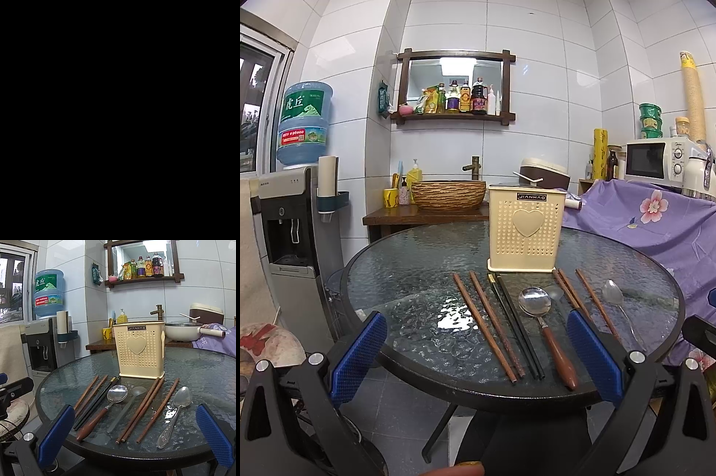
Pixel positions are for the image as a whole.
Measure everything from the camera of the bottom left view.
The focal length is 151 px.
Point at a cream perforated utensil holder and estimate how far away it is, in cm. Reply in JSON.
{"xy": [140, 352], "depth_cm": 42.0}
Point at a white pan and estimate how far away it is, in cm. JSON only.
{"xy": [183, 330], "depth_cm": 95.1}
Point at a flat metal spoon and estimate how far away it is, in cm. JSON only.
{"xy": [127, 408], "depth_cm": 29.3}
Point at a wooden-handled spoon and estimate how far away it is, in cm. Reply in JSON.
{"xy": [108, 406], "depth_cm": 28.7}
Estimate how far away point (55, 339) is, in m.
1.007
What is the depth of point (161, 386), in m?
0.382
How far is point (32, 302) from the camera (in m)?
1.084
